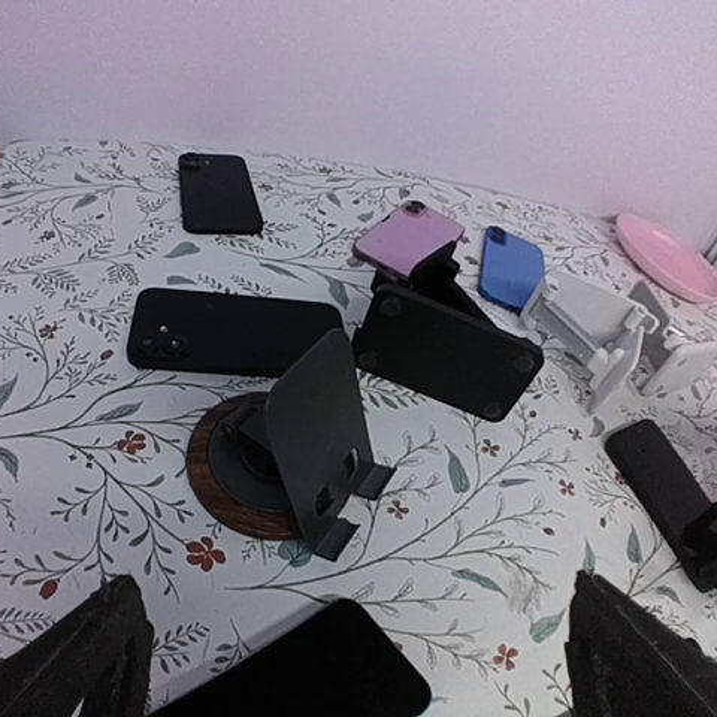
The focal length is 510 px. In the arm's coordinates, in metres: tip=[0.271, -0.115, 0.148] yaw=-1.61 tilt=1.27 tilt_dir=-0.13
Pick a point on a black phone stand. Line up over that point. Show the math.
Black phone stand: pixel (278, 459)
Going straight down, the gripper lands at: (268, 690)
Error right in the image ≈ -0.010 m
Error up in the image ≈ 0.087 m
Image right, in the arm's axes = (cos(yaw), sin(yaw)) = (cos(-1.61), sin(-1.61)) = (-0.039, -0.999)
Image up, in the arm's axes = (-sin(yaw), cos(yaw)) = (0.999, -0.039)
Move = error right × image right + error up × image up = -0.010 × (-0.039, -0.999) + 0.087 × (0.999, -0.039) = (0.087, 0.007) m
Goal = tip + move = (0.271, -0.115) + (0.087, 0.007) = (0.358, -0.108) m
Length of the move = √(0.087² + 0.007²) = 0.087 m
Lined up to begin with (within 0.02 m)? 0.087 ≥ 0.02, so no
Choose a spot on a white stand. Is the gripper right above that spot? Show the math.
White stand: pixel (601, 324)
Going straight down, the gripper lands at: (268, 690)
Error right in the image ≈ 0.256 m
Error up in the image ≈ 0.286 m
Image right, in the arm's axes = (cos(yaw), sin(yaw)) = (cos(-1.61), sin(-1.61)) = (-0.039, -0.999)
Image up, in the arm's axes = (-sin(yaw), cos(yaw)) = (0.999, -0.039)
Move = error right × image right + error up × image up = 0.256 × (-0.039, -0.999) + 0.286 × (0.999, -0.039) = (0.276, -0.267) m
Goal = tip + move = (0.271, -0.115) + (0.276, -0.267) = (0.547, -0.382) m
Length of the move = √(0.276² + (-0.267)²) = 0.384 m
Lined up (within 0.02 m)? 0.384 ≥ 0.02, so no
